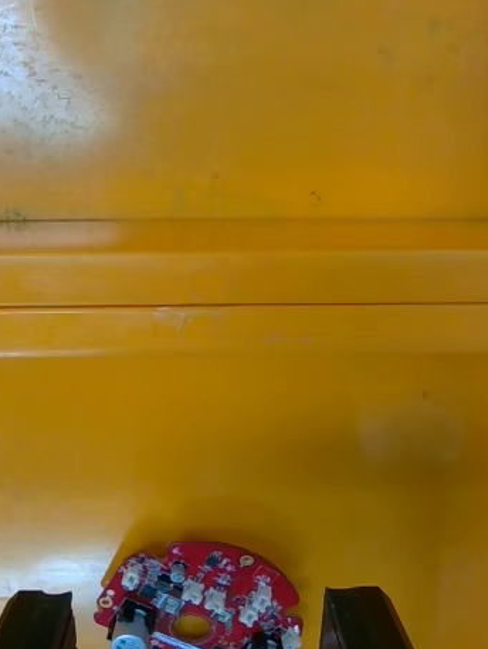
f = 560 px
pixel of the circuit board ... (x=202, y=614)
